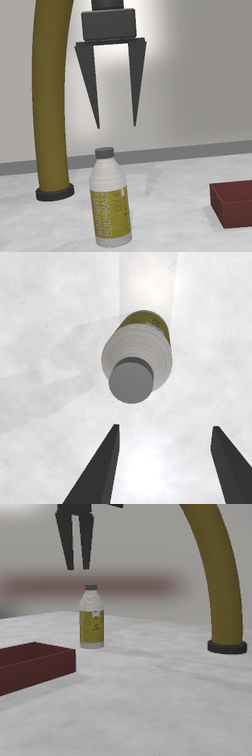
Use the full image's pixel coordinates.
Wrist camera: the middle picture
For a straight-on approach to the bottle at <137, 349>, shift the end effector 0.7 in to the left and 1.3 in up.
The forward offset of the bottle at <137, 349> from the gripper's fingertips along the gripper's axis is 2.4 in.
